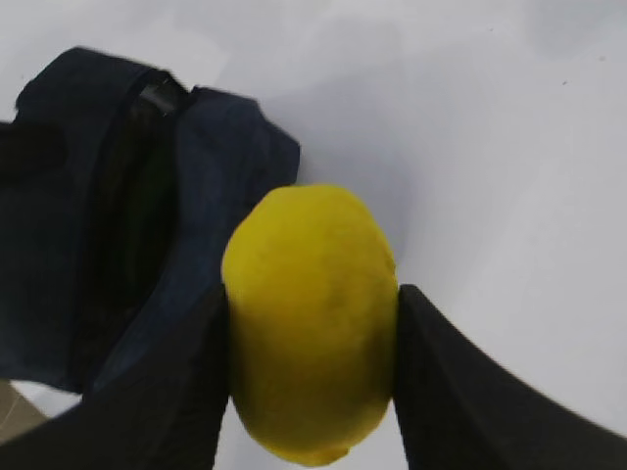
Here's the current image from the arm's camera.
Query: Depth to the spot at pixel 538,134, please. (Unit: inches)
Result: 16
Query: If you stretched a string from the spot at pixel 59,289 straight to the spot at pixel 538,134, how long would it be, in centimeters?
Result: 36
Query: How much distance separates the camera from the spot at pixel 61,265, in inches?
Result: 10
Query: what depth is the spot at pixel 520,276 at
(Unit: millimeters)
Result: 386
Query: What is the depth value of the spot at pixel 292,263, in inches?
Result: 4
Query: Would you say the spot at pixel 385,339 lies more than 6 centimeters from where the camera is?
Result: yep
